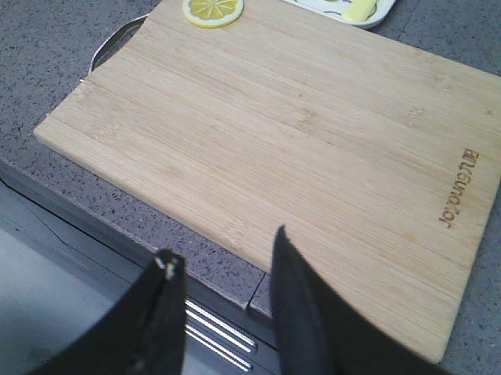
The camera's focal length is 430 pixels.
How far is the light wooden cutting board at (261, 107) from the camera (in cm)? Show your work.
Actual size ≈ 32.0 cm
Edges: (133, 37), (482, 228)
Apparent size = √((482 − 133)² + (228 − 37)²) = 398 px
Distance from the camera = focal length × actual size ÷ apparent size = 430 × 32.0 ÷ 398 = 34.6 cm
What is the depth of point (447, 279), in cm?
27.6
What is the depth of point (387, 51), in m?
0.379
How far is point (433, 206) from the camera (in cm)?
30.2
